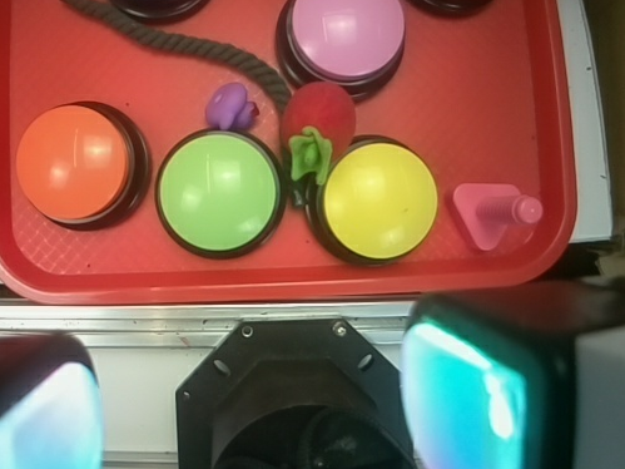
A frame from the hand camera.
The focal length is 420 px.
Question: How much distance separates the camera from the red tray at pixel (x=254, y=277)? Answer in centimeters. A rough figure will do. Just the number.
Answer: 28

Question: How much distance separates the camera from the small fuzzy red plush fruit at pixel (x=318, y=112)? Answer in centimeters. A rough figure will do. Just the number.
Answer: 23

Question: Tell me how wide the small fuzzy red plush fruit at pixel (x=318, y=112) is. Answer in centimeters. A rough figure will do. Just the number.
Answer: 4

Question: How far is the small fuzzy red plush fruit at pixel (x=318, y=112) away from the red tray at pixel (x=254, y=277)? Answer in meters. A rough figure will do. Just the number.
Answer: 0.12

